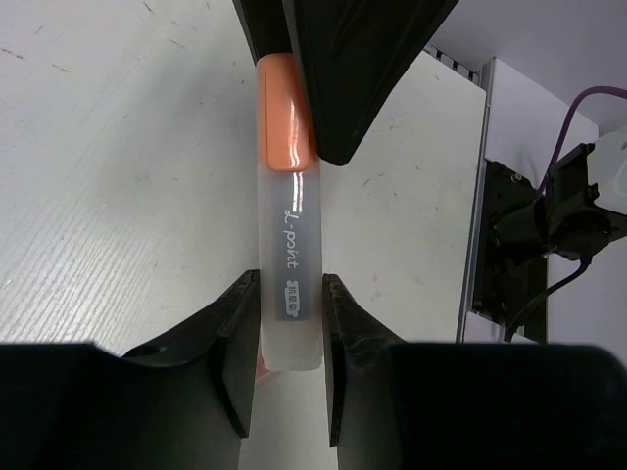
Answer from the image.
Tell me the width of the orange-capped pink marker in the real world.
22 mm
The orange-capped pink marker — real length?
114 mm
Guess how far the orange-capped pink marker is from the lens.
137 mm
